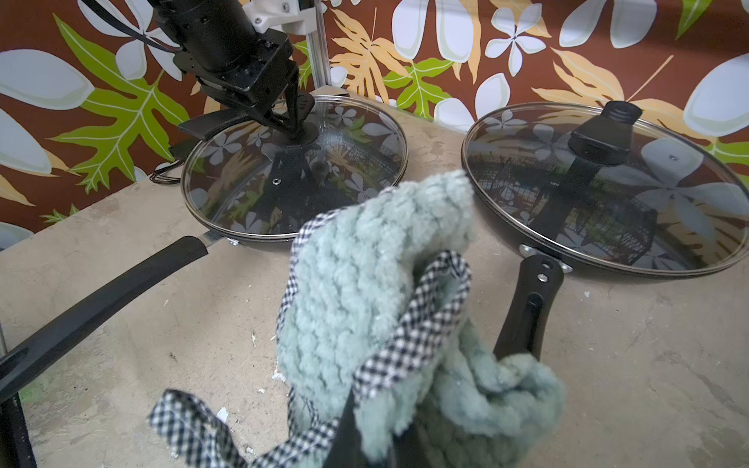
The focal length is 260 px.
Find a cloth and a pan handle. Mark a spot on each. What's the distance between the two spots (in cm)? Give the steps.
Cloth: at (375, 332), depth: about 6.9 cm
Pan handle: at (68, 335), depth: about 20.0 cm
Offset in the image plane: about 23.7 cm
Depth offset = 20.0 - 6.9 = 13.1 cm
Distance = sqrt(offset in the image plane^2 + depth offset^2) = sqrt(23.7^2 + 13.1^2) = 27.1 cm
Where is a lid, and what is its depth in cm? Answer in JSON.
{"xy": [614, 192], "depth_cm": 30.8}
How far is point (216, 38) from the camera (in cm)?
20.5
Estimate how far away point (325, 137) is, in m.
0.399
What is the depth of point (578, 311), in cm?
30.9
